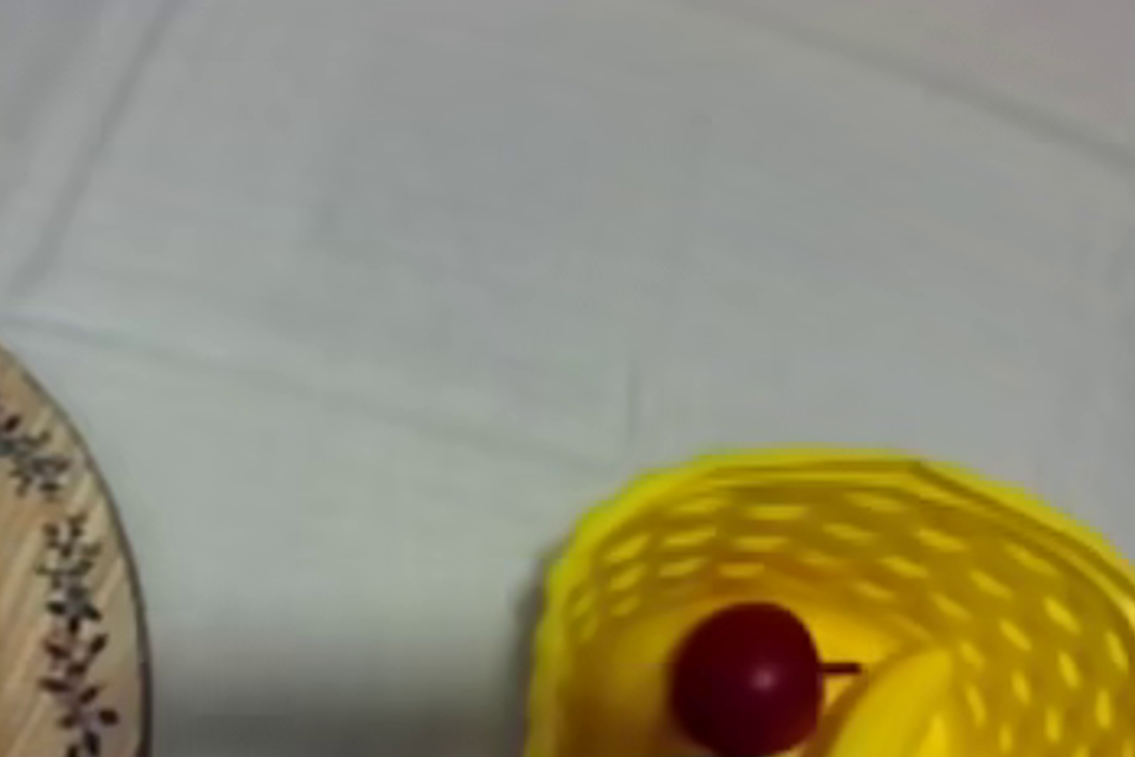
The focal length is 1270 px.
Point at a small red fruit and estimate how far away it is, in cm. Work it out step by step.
Pixel: (749, 661)
Opposite edges: (671, 680), (821, 680)
Size in the image = 821 - 671 = 150 px
True size ~ 4.4 cm
Depth = focal length * true size / size in the image = 1270 * 4.4 / 150 = 37.3 cm
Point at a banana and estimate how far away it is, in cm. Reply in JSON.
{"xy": [886, 729], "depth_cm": 39.2}
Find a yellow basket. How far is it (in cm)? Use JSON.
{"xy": [915, 557], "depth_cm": 36.1}
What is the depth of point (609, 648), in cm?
38.8
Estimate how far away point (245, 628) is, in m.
0.38
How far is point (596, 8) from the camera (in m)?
0.47
